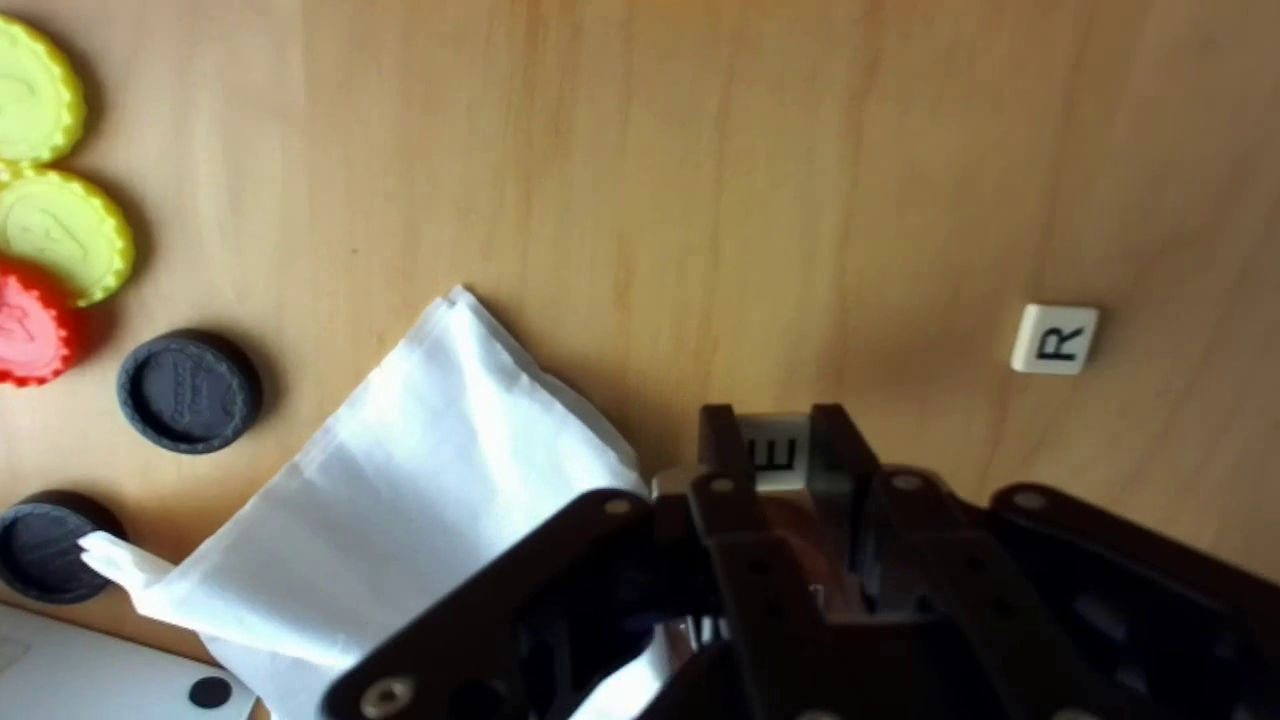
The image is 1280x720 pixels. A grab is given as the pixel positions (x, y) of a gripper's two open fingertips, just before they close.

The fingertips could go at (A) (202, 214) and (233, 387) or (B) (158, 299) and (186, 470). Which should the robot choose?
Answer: B

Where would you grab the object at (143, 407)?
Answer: [[169, 304], [225, 466]]

